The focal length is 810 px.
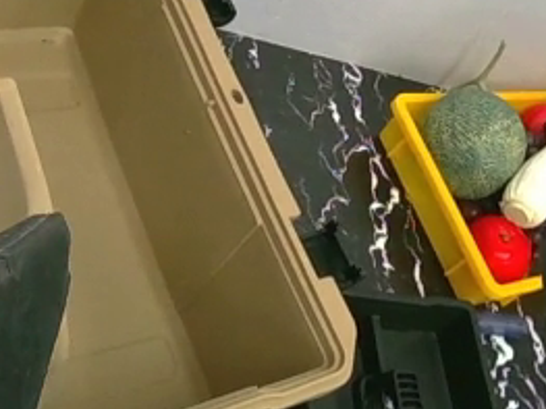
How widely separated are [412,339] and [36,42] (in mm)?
458

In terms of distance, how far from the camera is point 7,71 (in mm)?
730

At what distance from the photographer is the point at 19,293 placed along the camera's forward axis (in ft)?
0.41

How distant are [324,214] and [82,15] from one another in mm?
309

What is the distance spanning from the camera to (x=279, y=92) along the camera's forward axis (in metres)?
0.89

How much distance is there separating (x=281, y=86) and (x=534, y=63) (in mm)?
355

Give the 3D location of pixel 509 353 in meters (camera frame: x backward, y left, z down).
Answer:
(-0.852, -0.247, 0.155)

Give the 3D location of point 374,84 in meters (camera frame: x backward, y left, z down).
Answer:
(-0.980, -0.125, -0.148)

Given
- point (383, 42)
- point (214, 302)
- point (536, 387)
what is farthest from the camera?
point (383, 42)

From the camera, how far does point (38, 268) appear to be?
0.13 metres

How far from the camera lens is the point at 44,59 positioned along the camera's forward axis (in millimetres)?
755

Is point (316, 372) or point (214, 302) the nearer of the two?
point (316, 372)

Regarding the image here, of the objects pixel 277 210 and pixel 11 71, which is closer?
pixel 277 210

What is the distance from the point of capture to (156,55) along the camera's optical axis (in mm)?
658

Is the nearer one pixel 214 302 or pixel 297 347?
pixel 297 347

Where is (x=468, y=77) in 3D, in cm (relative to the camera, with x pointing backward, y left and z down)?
(-103.4, -25.4, -16.5)

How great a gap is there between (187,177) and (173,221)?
4.6 centimetres

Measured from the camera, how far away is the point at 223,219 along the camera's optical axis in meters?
0.61

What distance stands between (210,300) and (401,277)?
26.8cm

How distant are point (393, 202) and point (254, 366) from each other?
344 mm

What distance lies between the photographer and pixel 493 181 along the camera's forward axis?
858 millimetres

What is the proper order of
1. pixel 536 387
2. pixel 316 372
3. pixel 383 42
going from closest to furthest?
pixel 316 372 → pixel 536 387 → pixel 383 42

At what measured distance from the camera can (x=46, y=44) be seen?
76.4 centimetres
